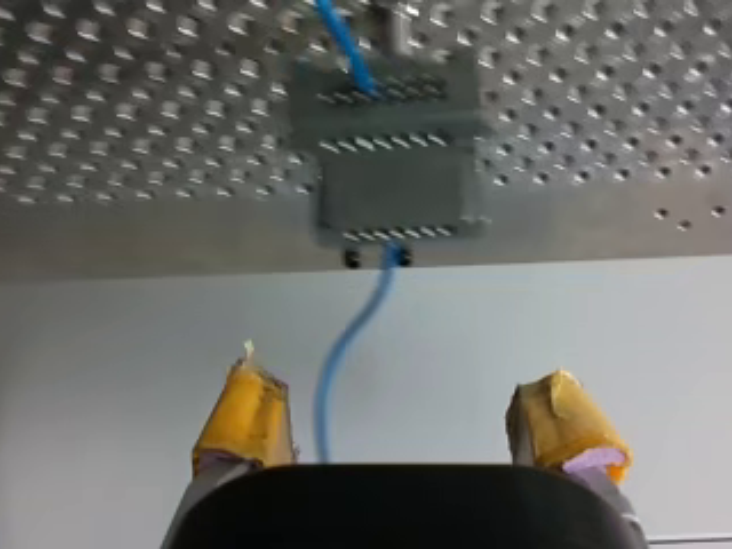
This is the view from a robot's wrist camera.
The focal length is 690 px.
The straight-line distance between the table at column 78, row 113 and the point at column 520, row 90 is 20.0 centimetres.
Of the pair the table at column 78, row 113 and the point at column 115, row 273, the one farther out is the point at column 115, row 273.
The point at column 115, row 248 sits 39.5 centimetres from the camera.
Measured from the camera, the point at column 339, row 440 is 71.5 centimetres away.
